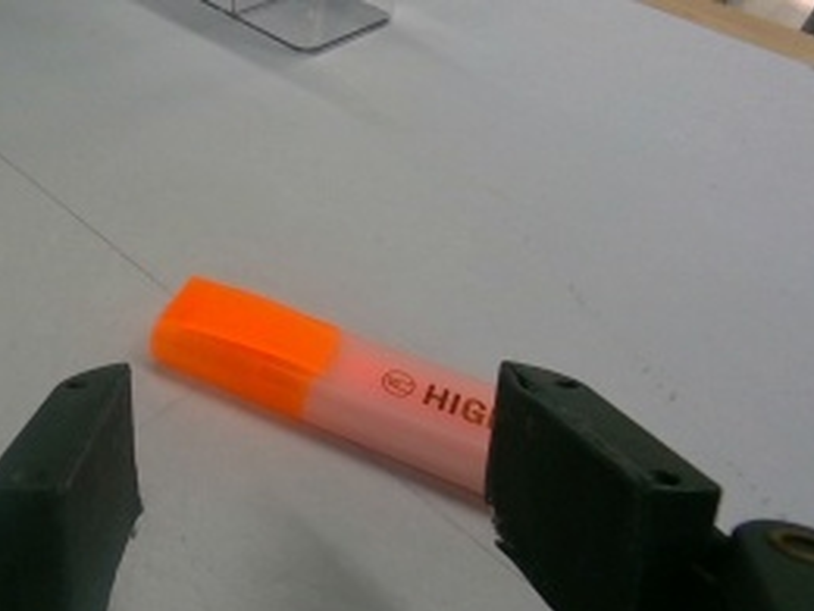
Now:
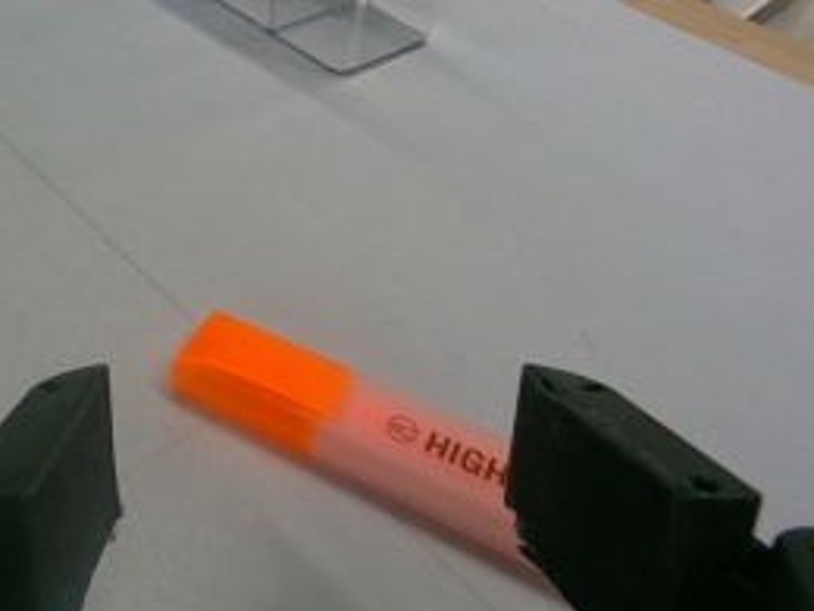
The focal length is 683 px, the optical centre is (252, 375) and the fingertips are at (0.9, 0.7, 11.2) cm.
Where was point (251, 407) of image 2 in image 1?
[238, 371]
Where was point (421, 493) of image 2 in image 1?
[421, 448]
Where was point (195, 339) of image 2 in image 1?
[175, 307]
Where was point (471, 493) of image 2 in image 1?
[474, 443]
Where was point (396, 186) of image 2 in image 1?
[371, 155]
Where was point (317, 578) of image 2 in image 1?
[319, 543]
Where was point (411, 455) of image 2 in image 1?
[409, 409]
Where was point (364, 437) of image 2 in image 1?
[359, 393]
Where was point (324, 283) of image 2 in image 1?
[304, 250]
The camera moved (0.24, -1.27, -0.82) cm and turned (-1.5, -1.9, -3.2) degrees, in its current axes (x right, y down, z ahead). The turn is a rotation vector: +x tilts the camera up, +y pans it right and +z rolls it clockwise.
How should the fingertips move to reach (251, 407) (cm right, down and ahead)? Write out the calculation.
In image 1: (238, 371)
Lens distortion: small
With the camera's turn undone = (238, 371) rotated by (1.5, 1.9, 3.2) degrees = (261, 353)
Disparity in y = 353 - 407 = -54 px
Pixels from centre = 353 - 375 = -22 px
Depth = (focal length * move down - pixels from centre * move ahead) / disparity = (683 * (-1.27) - (-22) * (-0.82)) / (-54) = (-867.41 - 18.04) / (-54) = -885.45 / (-54) = 16.4 cm
Right of the camera = (x - centre x) * depth / focal length = (251 - 252) * 16.4 / 683 = 0.0 cm
Down from the camera = (y - centre y) * depth / focal length = (407 - 375) * 16.4 / 683 = 0.8 cm
Offset = (right, down, depth) - fingertips = (0.0, 0.8, 16.4) - (0.9, 0.7, 11.2) = (-0.9, 0.1, 5.2) cm
Between the fingers? no
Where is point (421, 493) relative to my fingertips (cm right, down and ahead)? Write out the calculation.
In image 1: (421, 448)
Lens distortion: small
With the camera's turn undone = (421, 448) rotated by (1.5, 1.9, 3.2) degrees = (441, 441)
Disparity in y = 441 - 493 = -52 px
Pixels from centre = 441 - 375 = 66 px
Depth = (focal length * move down - pixels from centre * move ahead) / disparity = (683 * (-1.27) - 66 * (-0.82)) / (-52) = (-867.41 - (-54.12)) / (-52) = -813.29 / (-52) = 15.6 cm
Right of the camera = (x - centre x) * depth / focal length = (421 - 252) * 15.6 / 683 = 3.9 cm
Down from the camera = (y - centre y) * depth / focal length = (493 - 375) * 15.6 / 683 = 2.7 cm
Offset = (right, down, depth) - fingertips = (3.9, 2.7, 15.6) - (0.9, 0.7, 11.2) = (3.0, 2.0, 4.4) cm
Between the fingers? no
